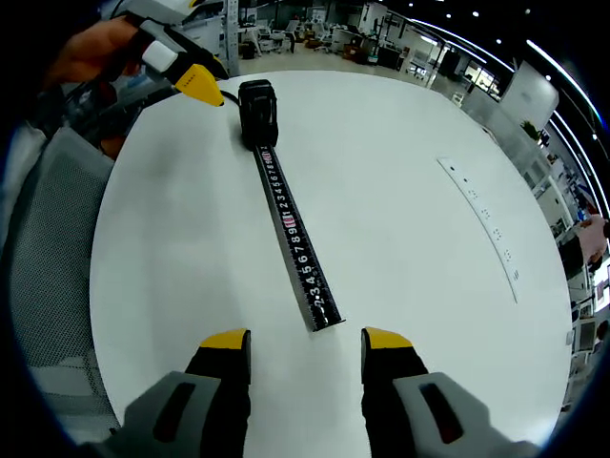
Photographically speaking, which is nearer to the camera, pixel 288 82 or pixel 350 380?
pixel 350 380

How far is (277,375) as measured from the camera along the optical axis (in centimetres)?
13.5

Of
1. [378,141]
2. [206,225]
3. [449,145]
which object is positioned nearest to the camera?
[206,225]

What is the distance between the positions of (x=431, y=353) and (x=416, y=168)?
0.259m

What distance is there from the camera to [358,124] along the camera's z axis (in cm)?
30.8

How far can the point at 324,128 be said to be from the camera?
0.287 meters

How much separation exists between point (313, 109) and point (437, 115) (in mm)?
406

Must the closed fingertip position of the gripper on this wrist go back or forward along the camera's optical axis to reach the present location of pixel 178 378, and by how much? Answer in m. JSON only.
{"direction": "back", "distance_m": 0.076}

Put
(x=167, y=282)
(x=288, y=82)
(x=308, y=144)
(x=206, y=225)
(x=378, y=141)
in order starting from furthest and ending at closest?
(x=288, y=82), (x=378, y=141), (x=308, y=144), (x=206, y=225), (x=167, y=282)

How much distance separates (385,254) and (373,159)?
0.476 ft

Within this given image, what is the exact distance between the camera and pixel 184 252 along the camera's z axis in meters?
0.174

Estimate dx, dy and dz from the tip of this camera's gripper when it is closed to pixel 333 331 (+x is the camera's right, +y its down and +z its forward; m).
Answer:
(0.017, 0.019, 0.032)

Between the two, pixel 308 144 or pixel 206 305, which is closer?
pixel 206 305

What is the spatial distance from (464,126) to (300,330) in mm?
756

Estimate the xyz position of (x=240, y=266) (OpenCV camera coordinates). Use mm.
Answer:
(-61, 28, 175)

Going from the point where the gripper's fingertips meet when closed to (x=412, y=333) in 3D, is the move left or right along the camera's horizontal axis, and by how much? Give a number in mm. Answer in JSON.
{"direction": "right", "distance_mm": 96}

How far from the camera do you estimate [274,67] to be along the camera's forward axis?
2388mm

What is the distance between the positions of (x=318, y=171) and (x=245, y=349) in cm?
21.1

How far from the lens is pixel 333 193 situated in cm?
22.5

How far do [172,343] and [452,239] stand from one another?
33.4cm

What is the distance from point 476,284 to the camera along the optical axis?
191mm

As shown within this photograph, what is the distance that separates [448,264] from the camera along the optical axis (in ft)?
0.654

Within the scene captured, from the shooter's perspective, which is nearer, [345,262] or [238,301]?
[238,301]

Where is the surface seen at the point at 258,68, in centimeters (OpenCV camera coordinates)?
(-78.7, -266.0, 230.9)

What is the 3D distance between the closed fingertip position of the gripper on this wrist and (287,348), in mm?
43

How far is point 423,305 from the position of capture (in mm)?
174

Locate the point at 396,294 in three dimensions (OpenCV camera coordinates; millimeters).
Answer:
(86, 57, 178)
